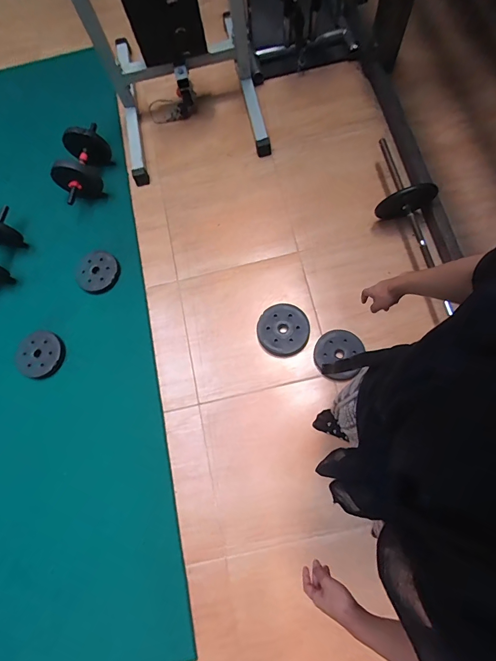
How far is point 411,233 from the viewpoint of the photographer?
130.1 centimetres

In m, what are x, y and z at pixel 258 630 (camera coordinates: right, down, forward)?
(0.032, 0.898, 1.077)

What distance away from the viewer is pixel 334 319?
1282 mm

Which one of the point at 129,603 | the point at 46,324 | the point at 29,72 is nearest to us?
the point at 129,603

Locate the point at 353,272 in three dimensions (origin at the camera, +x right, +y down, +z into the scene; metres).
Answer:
(0.392, -0.215, 1.331)

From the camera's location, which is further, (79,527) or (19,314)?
(19,314)

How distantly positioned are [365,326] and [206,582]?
97.0cm

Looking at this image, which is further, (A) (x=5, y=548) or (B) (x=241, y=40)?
(B) (x=241, y=40)

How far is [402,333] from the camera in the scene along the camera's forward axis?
1.223 metres

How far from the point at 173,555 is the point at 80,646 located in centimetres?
36.6

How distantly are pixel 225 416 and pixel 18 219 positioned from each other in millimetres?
1197

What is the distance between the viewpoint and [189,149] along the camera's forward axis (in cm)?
155.3

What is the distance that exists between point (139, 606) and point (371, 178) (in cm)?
169.4

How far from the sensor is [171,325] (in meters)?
1.370

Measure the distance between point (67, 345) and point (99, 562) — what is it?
0.727 metres

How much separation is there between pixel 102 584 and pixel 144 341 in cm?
78.5

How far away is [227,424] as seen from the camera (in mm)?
1266

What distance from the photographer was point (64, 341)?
1344mm

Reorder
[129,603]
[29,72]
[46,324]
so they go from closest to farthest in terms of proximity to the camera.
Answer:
[129,603] → [46,324] → [29,72]

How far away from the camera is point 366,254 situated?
4.414 feet

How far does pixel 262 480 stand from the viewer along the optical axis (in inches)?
47.48

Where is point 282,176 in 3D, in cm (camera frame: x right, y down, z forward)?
(14.3, -63.2, 148.0)

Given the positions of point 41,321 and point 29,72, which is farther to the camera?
point 29,72
